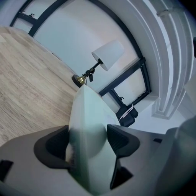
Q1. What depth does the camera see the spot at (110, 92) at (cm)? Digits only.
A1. 109.7

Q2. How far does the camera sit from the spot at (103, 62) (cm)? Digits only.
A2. 29.6

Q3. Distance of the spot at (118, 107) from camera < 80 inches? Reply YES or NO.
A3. YES

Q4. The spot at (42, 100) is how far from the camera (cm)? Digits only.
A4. 11.0

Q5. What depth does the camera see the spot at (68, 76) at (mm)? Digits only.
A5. 322

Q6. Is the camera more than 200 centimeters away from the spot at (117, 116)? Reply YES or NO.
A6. NO

